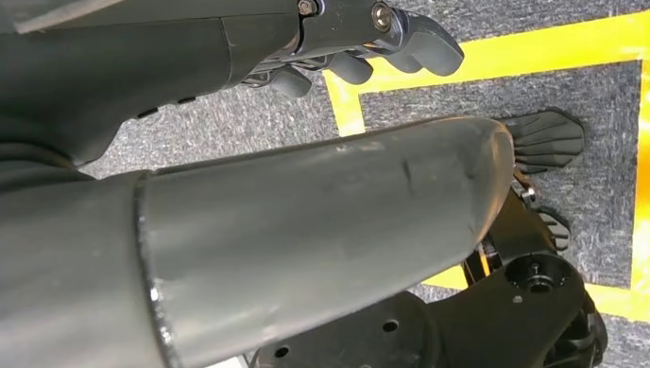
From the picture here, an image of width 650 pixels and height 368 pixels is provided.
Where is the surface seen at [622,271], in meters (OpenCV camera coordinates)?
(0.528, 0.157, 0.692)

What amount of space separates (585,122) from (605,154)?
6.2 cm

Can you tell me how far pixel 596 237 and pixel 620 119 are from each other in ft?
0.736

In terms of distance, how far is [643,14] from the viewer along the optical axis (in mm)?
484

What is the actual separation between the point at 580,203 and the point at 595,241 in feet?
0.273

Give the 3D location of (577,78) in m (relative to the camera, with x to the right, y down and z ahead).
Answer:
(0.368, -0.154, 0.559)

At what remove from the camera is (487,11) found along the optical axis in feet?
1.887

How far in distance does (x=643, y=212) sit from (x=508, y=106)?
0.277 metres

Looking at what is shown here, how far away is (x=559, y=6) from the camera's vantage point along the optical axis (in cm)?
52.5

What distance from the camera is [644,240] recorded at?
0.642 m

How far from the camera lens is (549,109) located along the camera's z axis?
1.968 ft

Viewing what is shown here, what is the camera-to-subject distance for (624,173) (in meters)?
0.600

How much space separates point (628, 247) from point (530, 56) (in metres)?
0.377

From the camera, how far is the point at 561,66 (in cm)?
56.1

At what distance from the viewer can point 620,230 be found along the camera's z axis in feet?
2.139

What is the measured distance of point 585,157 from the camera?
24.11 inches

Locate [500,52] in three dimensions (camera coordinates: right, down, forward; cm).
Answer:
(26.7, -20.0, 59.4)
